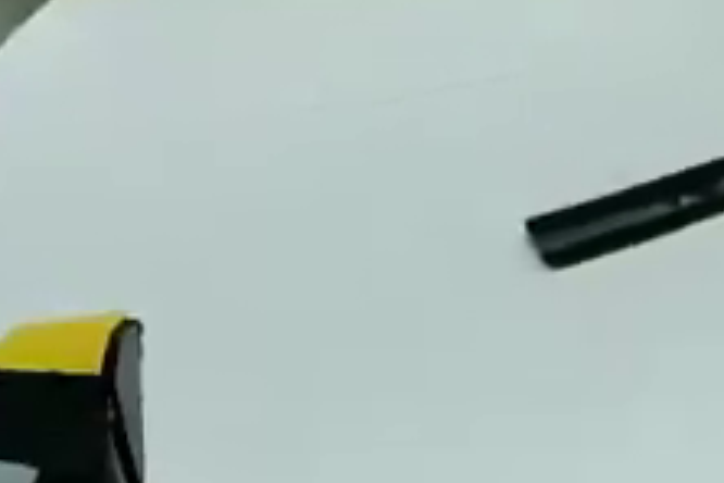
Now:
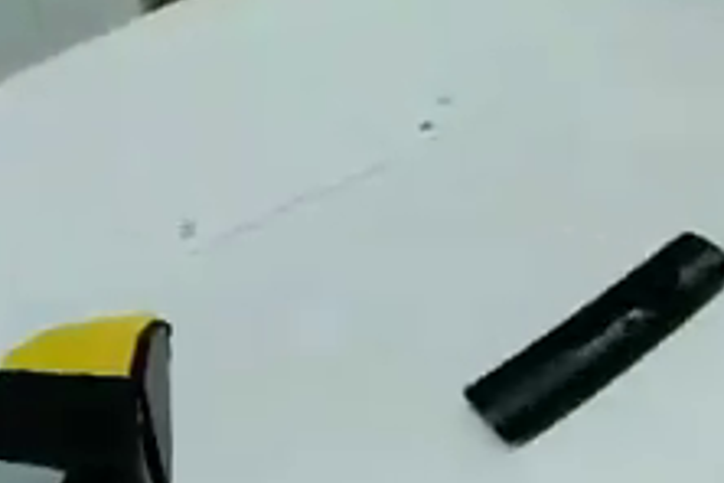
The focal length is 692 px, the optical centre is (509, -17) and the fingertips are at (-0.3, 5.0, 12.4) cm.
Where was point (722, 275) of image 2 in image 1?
out of view
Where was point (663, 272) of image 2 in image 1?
[707, 177]
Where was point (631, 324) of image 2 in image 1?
[674, 205]
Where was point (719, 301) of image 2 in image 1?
out of view
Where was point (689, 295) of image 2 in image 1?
out of view
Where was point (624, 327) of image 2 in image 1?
[667, 207]
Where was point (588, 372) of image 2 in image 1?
[629, 230]
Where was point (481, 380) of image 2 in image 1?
[538, 216]
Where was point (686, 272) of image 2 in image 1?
out of view
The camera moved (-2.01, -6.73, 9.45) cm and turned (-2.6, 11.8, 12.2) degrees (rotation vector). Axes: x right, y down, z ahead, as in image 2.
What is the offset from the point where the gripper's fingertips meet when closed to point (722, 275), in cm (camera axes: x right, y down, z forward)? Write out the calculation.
Match in image 1: out of view, so can't triangulate
Depth by eye ~ 32.4 cm
Right of the camera ~ 11.0 cm
Down from the camera ~ 15.1 cm
Offset = (right, down, depth) - fingertips = (11.0, 15.1, 32.4) - (-0.3, 5.0, 12.4) = (11.3, 10.1, 20.0) cm
Would closing now pinch that exact spot? no
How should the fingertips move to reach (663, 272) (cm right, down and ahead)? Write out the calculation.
Match in image 1: (707, 177)
Lens distortion: too large to triangulate
Depth by eye ~ 32.7 cm
Right of the camera ~ 7.9 cm
Down from the camera ~ 14.8 cm
Offset = (right, down, depth) - fingertips = (7.9, 14.8, 32.7) - (-0.3, 5.0, 12.4) = (8.2, 9.8, 20.3) cm
Would closing now pinch that exact spot? no
